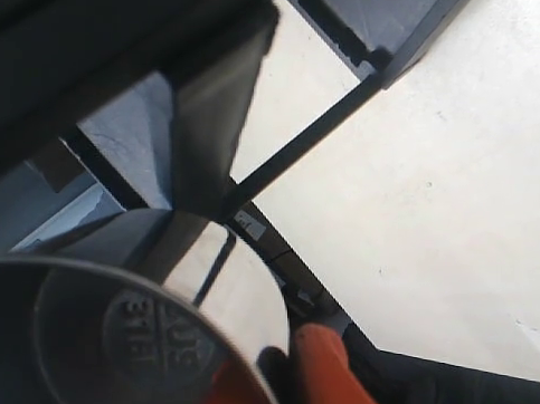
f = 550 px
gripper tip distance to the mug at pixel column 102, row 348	48 millimetres
